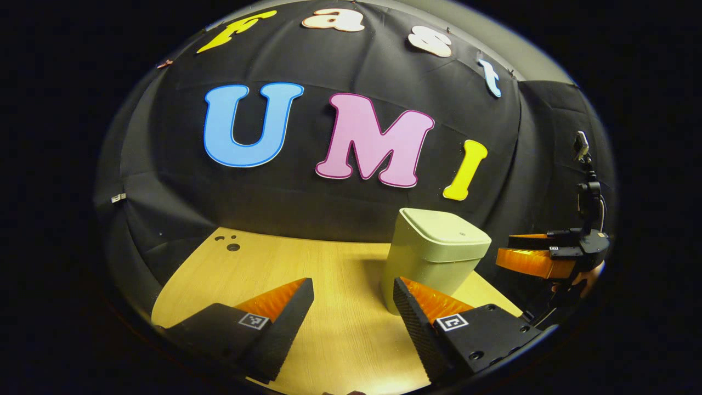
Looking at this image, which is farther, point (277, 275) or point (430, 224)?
point (277, 275)

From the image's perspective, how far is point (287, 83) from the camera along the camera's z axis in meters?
0.346

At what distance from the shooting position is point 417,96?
42.9 cm

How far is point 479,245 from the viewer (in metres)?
0.293

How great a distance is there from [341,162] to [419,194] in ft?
1.002

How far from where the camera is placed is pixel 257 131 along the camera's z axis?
39.2cm

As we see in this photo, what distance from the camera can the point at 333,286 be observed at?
1.527 ft

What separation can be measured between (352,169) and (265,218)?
379mm

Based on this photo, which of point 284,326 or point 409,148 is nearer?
point 284,326

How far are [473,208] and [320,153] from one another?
71.0 centimetres

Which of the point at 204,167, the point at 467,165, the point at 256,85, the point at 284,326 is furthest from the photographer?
the point at 467,165

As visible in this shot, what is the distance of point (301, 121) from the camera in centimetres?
42.8

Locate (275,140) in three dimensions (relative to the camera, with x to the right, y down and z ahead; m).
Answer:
(-0.210, -0.191, 0.419)

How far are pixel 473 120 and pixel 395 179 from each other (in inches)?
16.24

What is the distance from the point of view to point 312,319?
32.8 centimetres

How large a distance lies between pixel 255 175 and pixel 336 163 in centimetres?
26.6

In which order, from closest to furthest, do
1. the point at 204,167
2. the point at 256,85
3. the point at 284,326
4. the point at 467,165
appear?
1. the point at 284,326
2. the point at 256,85
3. the point at 204,167
4. the point at 467,165

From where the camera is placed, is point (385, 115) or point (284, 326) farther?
point (385, 115)

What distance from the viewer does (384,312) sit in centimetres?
37.9

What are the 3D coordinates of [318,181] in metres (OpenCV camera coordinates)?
(-0.105, -0.074, 0.543)

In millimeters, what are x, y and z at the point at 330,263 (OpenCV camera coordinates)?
(-74, 240, 574)

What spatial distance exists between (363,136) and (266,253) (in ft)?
1.806

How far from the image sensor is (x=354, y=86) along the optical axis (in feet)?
1.304
